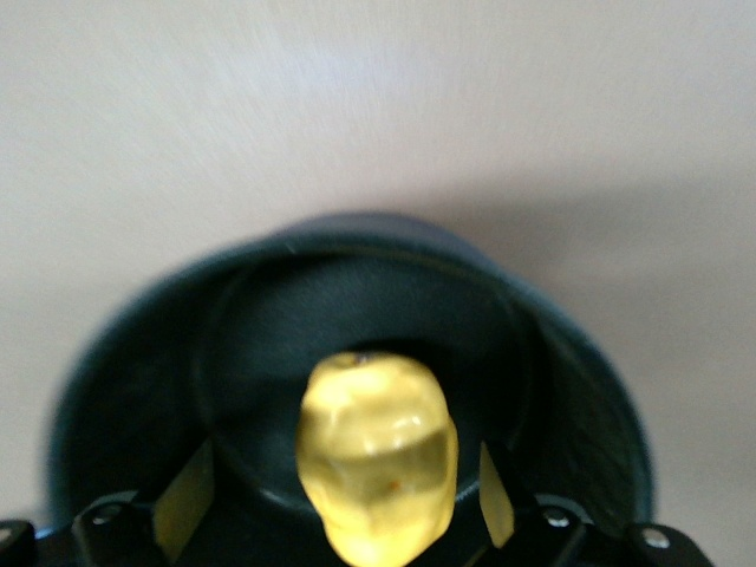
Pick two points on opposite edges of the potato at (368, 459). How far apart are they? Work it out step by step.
Real span ~ 6.0 cm
Endpoints: (295, 459), (457, 459)
Span in the image = 457 - 295 = 162 px
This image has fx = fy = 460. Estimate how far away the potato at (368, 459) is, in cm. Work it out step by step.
Distance from the camera = focal length * real span / span in the image = 460 * 6.0 / 162 = 17.0 cm
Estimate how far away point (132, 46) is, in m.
0.18
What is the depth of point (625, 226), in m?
0.19
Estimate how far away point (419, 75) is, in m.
0.18
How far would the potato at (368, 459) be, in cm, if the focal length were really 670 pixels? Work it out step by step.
Distance from the camera = focal length * real span / span in the image = 670 * 6.0 / 162 = 24.8 cm
